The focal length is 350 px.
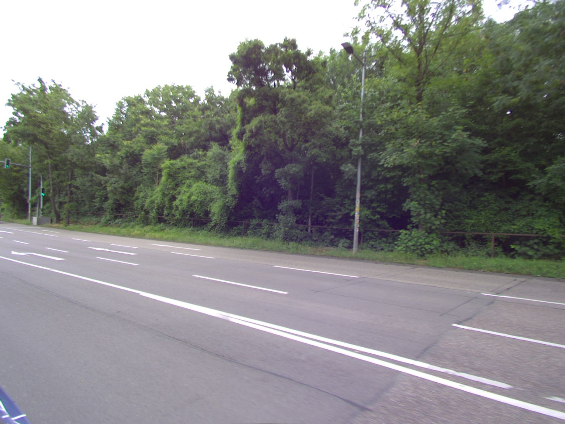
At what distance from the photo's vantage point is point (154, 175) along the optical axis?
29.9 meters

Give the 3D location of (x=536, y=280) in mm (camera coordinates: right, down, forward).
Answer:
(6429, 1668, 9180)

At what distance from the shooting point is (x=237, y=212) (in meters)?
20.8

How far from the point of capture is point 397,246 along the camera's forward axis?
14.3m

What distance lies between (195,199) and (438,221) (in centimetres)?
1482

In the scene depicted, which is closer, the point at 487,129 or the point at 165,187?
the point at 487,129

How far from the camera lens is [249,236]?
18.9 metres

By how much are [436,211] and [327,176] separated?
6910 mm

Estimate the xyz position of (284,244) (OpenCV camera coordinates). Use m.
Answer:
(0.09, 1.45, 16.16)

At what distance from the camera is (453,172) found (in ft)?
44.3

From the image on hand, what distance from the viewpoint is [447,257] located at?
12.0 m

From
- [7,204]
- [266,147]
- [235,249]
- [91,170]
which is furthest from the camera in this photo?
[7,204]

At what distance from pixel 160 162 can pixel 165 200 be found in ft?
16.3

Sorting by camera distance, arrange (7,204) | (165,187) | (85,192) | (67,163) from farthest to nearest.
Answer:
(7,204) → (67,163) → (85,192) → (165,187)

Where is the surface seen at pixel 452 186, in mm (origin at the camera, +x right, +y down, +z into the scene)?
(5972, -857, 12606)

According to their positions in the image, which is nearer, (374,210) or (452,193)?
(452,193)

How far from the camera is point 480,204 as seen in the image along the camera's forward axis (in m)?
12.5

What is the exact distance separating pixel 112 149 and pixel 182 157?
1189 cm

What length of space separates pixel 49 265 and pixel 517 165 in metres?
14.5

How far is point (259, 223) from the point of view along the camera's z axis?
19.5 meters

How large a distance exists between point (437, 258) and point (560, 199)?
4.05m

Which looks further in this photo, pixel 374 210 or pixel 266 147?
pixel 266 147

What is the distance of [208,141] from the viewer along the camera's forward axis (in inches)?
1140
